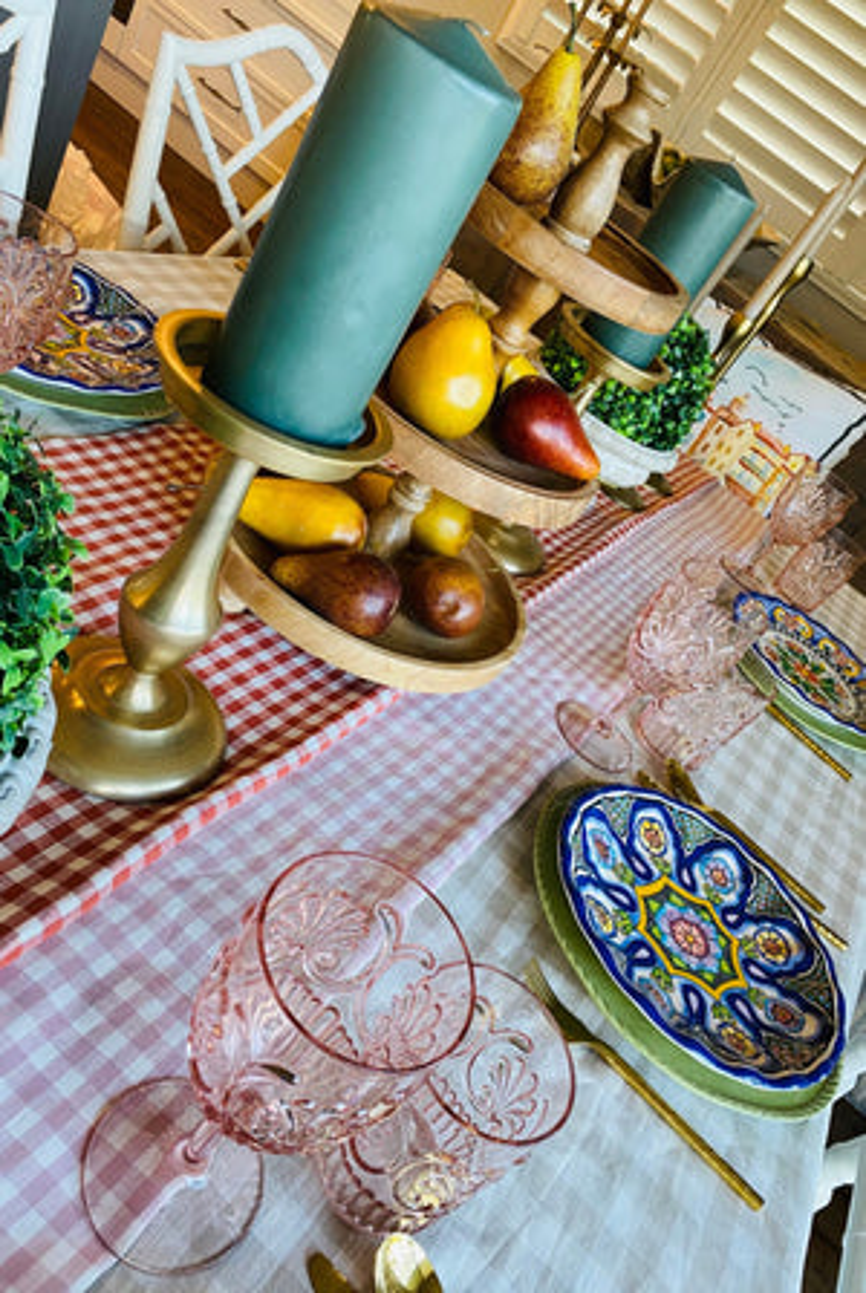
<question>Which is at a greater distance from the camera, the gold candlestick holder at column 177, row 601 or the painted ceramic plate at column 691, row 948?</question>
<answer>The painted ceramic plate</answer>
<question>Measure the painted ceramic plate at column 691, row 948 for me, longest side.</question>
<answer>0.211 m</answer>
